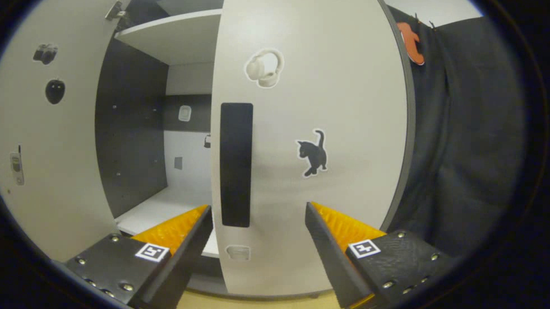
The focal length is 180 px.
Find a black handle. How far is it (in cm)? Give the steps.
Position in the image: (236, 112)
Endpoints: (219, 164), (251, 165)
Apparent size = √((251 - 219)² + (165 - 164)²) = 32 px
Real size ≈ 2.9 cm
Depth = focal length · real size / apparent size = 180 · 2.9 / 32 = 16.3 cm
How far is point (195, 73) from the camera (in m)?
0.467
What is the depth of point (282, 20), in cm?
17.5
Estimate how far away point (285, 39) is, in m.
0.178
